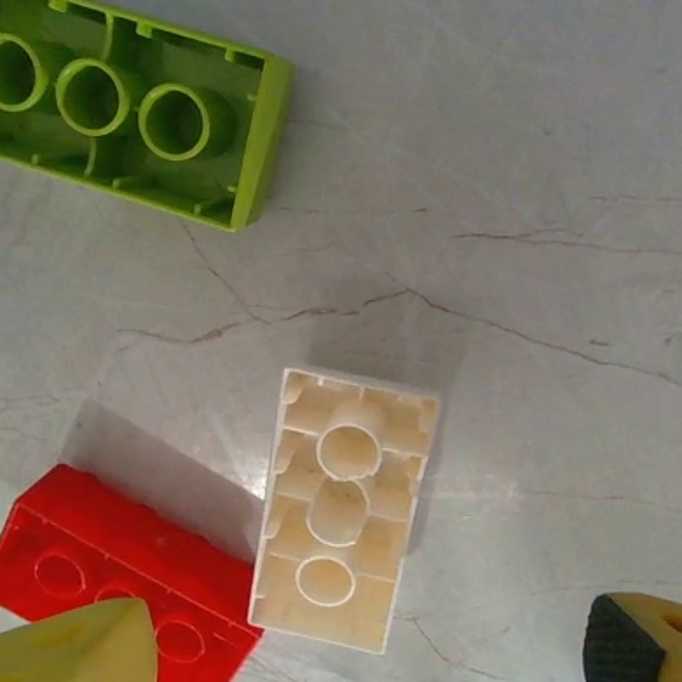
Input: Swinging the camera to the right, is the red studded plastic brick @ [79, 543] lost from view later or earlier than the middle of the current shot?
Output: earlier
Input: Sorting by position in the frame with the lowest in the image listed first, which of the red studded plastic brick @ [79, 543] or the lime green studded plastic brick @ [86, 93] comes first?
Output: the red studded plastic brick
